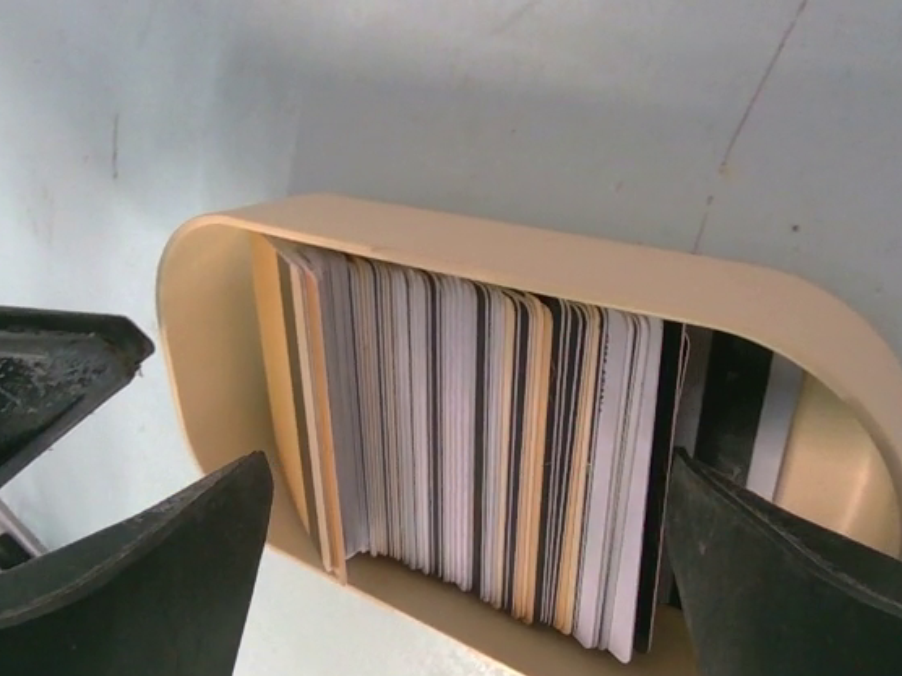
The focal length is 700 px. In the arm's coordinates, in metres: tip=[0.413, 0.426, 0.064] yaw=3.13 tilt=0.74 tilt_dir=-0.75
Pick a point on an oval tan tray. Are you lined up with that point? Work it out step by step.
Oval tan tray: at (782, 308)
Going straight down, the gripper lands at: (495, 444)
Offset right in the picture ~ 0.053 m
Offset up in the picture ~ 0.040 m
Picture right, in the arm's axes = (cos(yaw), sin(yaw)) = (cos(3.13), sin(3.13)) = (-1.000, 0.012)
Picture up, in the arm's axes = (-sin(yaw), cos(yaw)) = (-0.012, -1.000)
Move = offset right * picture right + offset up * picture up = 0.053 * (-1.000, 0.012) + 0.040 * (-0.012, -1.000) = (-0.053, -0.039) m
Target = tip + move = (0.413, 0.426) + (-0.053, -0.039) = (0.360, 0.387) m
Distance to move = sqrt((-0.053)**2 + (-0.039)**2) = 0.066 m
Lined up (within 0.02 m)? 0.066 >= 0.02, so no
